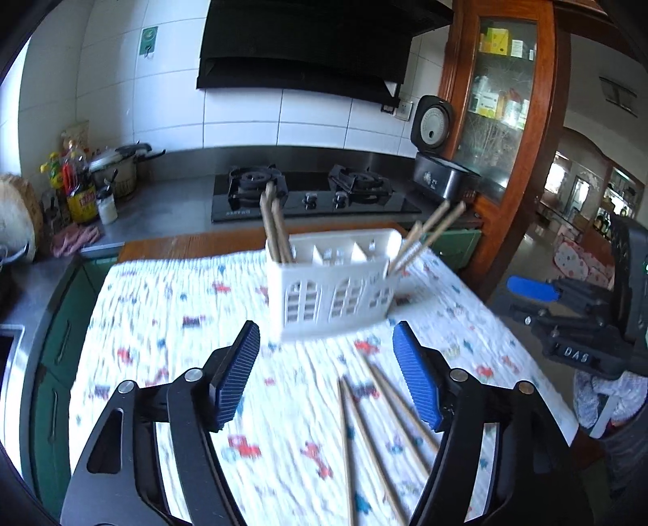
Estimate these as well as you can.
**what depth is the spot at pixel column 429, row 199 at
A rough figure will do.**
approximately 107 centimetres

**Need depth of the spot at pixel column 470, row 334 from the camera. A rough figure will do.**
approximately 40 centimetres

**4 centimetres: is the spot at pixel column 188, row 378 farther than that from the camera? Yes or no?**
yes

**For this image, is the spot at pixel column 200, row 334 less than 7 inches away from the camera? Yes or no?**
no

